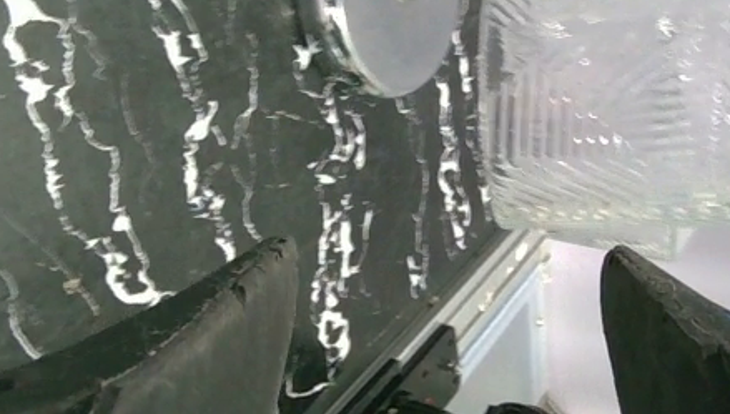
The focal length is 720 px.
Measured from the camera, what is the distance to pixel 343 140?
440 mm

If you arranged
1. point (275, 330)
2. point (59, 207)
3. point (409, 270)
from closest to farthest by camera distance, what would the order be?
1. point (275, 330)
2. point (59, 207)
3. point (409, 270)

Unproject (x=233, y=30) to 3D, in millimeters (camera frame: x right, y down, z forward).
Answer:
(-63, -86, 356)

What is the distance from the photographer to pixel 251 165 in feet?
1.25

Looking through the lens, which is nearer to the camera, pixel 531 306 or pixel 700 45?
pixel 700 45

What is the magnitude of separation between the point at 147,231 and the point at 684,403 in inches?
11.13

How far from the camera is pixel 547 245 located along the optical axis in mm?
739

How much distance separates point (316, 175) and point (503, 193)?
262 mm

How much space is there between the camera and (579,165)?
0.16 metres

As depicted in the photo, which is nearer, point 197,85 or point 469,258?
point 197,85

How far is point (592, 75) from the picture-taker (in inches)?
6.31

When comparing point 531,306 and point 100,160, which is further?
point 531,306

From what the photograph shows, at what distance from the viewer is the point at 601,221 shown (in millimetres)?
165

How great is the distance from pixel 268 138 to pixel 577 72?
0.812 feet

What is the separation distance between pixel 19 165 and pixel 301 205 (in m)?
0.16

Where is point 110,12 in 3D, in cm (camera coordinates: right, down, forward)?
(-10.2, -7.9, 30.2)

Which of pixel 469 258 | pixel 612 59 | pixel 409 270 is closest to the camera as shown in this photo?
pixel 612 59

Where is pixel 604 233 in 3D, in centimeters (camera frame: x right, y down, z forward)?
(5.7, 0.6, 16.6)

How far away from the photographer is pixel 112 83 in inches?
12.16

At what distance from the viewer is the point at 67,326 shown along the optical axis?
1.035 feet

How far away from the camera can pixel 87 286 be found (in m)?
0.32

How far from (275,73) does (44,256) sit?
0.476 feet

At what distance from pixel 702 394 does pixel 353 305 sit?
0.40 meters
